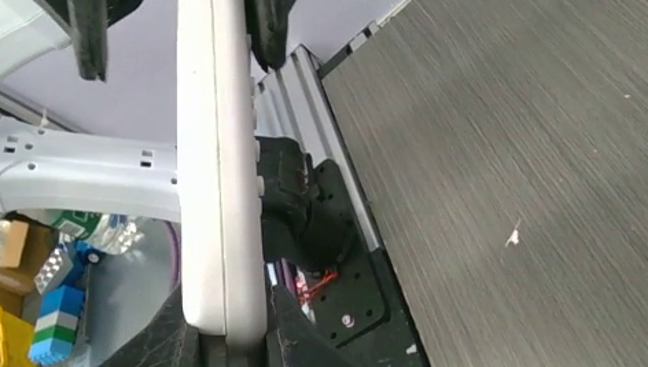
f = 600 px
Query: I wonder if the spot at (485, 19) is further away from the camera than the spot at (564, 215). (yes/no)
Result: Yes.
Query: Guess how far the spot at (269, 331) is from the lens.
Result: 10 cm.
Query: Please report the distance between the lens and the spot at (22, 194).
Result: 43 cm.
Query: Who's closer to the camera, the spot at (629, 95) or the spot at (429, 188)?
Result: The spot at (629, 95).
